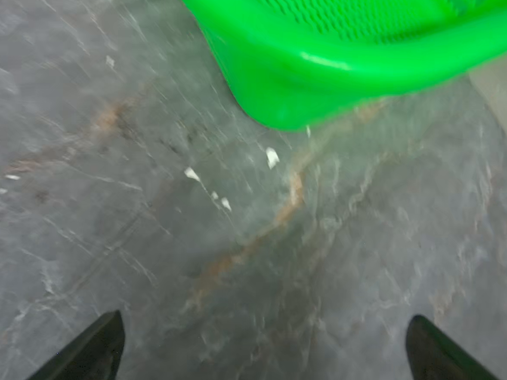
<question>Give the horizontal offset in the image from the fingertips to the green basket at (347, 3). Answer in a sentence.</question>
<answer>The side offset from the fingertips to the green basket at (347, 3) works out to 6.7 centimeters to the right.</answer>
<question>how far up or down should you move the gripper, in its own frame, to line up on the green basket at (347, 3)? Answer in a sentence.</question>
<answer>For the arm to point straight at the green basket at (347, 3), its up/down shift in the gripper frame is 8.9 centimeters up.</answer>
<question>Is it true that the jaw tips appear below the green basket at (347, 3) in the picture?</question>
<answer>Yes.</answer>
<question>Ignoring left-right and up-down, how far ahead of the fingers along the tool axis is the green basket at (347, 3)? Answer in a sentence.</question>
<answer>The green basket at (347, 3) lies ahead of the gripper tips, along the gripper axis, by 19.4 centimeters.</answer>
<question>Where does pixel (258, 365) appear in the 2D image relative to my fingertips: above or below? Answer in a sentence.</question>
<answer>In the 2D image, pixel (258, 365) is below the fingertips.</answer>
